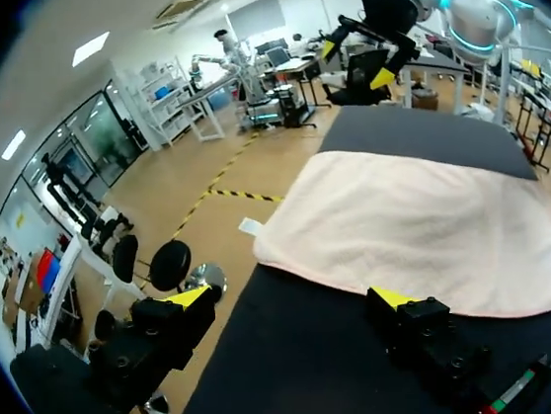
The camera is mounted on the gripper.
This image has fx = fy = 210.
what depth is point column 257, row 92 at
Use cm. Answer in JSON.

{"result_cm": 232.9}

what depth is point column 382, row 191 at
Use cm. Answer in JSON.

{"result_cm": 37.2}

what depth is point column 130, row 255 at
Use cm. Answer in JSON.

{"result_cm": 90.4}

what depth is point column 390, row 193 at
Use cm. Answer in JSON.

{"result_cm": 36.2}

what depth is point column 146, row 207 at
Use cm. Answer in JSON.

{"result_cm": 220.9}

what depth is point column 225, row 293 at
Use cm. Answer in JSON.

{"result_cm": 116.2}

